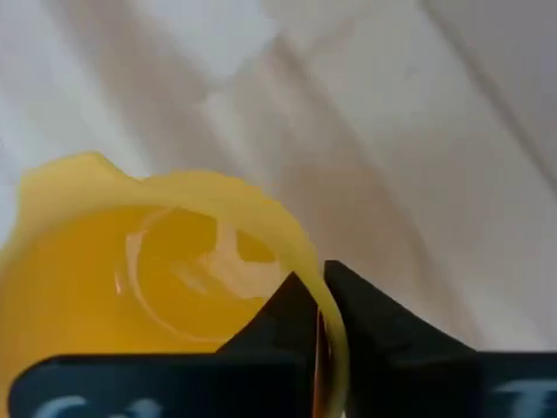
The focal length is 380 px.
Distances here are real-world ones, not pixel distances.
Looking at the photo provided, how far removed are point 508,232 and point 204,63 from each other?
0.133m

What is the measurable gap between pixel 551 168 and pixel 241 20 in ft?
0.409

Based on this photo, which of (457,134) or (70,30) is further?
(70,30)

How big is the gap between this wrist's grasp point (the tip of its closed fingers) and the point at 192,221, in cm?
4.5

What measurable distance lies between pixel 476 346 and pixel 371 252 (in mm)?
51

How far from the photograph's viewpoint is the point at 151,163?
6.78 inches

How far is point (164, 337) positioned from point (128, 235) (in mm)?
35

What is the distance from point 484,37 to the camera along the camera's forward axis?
0.123 meters

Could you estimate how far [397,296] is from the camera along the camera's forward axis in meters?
0.143

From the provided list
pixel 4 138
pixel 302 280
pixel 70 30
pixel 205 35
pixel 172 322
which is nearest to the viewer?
pixel 302 280

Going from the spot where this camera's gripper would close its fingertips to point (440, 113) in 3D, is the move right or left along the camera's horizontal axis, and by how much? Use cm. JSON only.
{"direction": "right", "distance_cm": 4.5}

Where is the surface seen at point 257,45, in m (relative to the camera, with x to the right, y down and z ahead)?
(-0.008, -0.064, 0.149)

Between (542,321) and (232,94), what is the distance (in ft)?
0.468

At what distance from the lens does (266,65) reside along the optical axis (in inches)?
5.86

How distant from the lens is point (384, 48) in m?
0.133

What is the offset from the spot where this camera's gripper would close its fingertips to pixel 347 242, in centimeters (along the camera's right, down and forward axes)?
(1.5, -0.7, 3.8)

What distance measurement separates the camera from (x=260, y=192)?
0.509 feet

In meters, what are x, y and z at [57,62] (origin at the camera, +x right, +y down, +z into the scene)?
(-0.107, -0.071, 0.183)

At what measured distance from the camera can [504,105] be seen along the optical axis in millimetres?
123

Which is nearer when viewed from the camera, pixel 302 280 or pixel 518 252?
pixel 302 280

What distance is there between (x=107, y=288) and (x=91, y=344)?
17mm

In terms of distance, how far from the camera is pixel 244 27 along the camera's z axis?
0.150 m

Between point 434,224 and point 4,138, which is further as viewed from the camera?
point 4,138

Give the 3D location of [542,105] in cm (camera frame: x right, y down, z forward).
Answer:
(8.6, -3.4, 12.0)

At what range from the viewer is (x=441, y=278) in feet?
0.448

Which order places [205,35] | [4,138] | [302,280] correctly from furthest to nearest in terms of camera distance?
[4,138] → [205,35] → [302,280]

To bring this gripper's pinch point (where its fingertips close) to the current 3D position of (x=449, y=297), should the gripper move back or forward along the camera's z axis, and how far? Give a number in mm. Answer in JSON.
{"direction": "forward", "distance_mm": 27}
